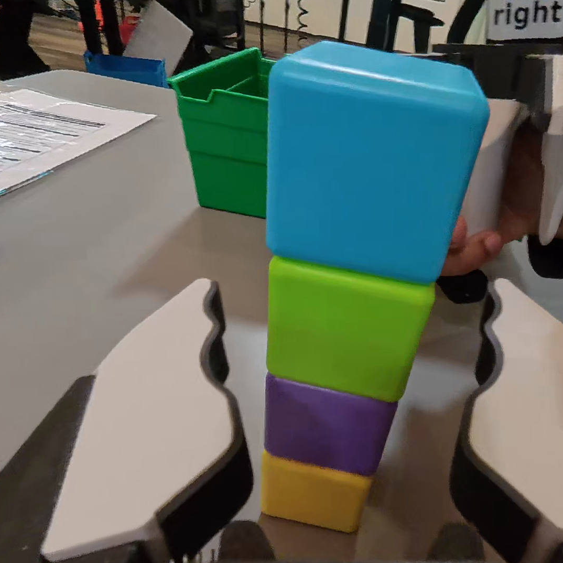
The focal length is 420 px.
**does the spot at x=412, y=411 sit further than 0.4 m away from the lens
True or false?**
False

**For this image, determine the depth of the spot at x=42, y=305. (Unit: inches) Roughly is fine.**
11 in

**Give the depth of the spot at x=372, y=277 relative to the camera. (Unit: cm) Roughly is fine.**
10 cm

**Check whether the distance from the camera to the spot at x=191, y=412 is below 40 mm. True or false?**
False

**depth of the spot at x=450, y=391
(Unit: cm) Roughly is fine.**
23 cm

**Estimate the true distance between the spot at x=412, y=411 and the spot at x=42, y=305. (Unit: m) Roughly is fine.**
0.23 m

